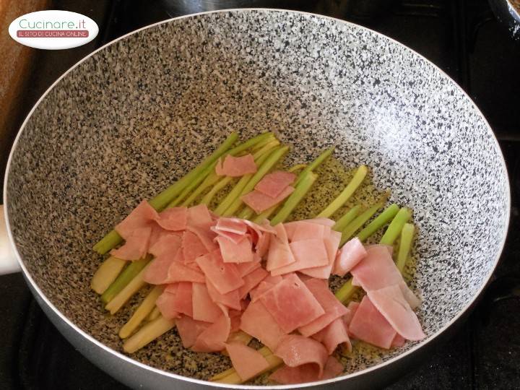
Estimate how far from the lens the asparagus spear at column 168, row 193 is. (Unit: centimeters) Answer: 47.9 centimeters
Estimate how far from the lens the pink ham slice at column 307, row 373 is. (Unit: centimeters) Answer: 41.4 centimeters
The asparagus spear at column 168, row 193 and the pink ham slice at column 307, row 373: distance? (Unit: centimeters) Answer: 13.0 centimeters
